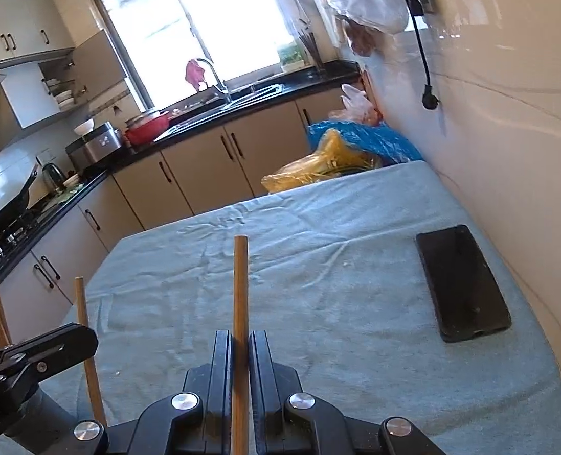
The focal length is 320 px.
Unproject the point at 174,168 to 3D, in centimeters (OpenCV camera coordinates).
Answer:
(-55.9, -32.6, 159.3)

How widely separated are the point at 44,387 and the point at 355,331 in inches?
17.65

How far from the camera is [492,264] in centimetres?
30.0

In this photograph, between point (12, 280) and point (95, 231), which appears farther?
point (95, 231)

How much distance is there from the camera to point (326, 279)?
0.38m

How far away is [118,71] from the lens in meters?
1.78

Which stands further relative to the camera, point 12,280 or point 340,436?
point 12,280

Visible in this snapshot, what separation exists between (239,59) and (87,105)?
45.92 inches

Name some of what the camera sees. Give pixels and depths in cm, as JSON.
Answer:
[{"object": "black phone", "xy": [464, 283], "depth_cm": 29.1}]

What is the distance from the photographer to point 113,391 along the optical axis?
0.30 metres

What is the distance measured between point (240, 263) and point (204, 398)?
56 millimetres

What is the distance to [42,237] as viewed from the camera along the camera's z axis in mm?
1040

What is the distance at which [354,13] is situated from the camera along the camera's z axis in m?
0.55

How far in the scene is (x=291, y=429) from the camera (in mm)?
69

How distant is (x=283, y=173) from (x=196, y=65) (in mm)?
1120

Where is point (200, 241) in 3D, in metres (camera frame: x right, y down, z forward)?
(-0.147, 0.025, 0.562)

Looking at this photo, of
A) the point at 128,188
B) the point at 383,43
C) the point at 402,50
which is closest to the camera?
the point at 402,50

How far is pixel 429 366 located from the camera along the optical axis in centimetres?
23.8
